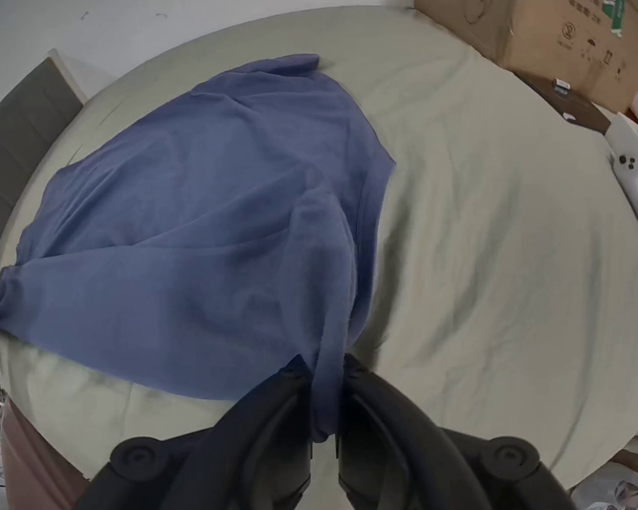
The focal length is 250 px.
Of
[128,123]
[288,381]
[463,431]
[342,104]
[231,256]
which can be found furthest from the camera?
[128,123]

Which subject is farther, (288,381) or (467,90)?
(467,90)

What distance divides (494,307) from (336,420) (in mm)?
128

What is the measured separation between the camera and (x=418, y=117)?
22.7cm

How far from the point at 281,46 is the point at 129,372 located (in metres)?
0.564

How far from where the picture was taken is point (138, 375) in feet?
0.472

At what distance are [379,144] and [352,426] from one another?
21.1cm

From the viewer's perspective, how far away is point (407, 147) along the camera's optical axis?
20.8cm

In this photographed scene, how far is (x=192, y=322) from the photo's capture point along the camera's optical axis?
0.152 m

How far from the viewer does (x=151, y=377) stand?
14.3cm

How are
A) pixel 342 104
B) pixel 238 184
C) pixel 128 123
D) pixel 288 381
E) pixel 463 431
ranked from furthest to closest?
1. pixel 128 123
2. pixel 342 104
3. pixel 238 184
4. pixel 463 431
5. pixel 288 381

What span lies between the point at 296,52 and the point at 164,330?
462 mm

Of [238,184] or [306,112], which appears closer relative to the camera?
[238,184]

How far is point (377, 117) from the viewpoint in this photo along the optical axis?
0.232 meters

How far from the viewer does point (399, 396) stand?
0.070m

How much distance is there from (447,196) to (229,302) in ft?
0.591

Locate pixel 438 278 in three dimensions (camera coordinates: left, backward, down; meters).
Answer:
(-0.079, -0.154, 0.016)

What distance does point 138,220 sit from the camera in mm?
206

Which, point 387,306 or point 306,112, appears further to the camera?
point 306,112

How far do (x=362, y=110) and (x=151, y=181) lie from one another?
0.242 metres

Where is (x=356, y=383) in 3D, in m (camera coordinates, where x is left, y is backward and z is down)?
(-0.013, -0.076, 0.043)

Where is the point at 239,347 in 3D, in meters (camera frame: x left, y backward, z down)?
(0.049, -0.142, 0.056)

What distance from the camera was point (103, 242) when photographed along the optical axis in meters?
0.200
